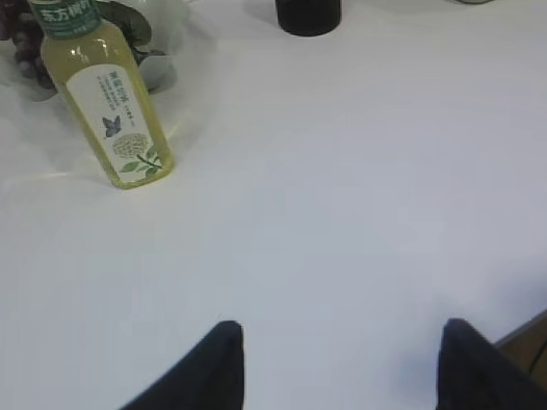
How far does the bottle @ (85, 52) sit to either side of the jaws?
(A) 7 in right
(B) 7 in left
B
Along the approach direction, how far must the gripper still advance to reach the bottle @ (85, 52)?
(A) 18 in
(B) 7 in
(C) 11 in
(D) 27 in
C
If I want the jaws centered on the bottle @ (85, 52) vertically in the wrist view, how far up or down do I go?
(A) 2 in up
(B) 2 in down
A
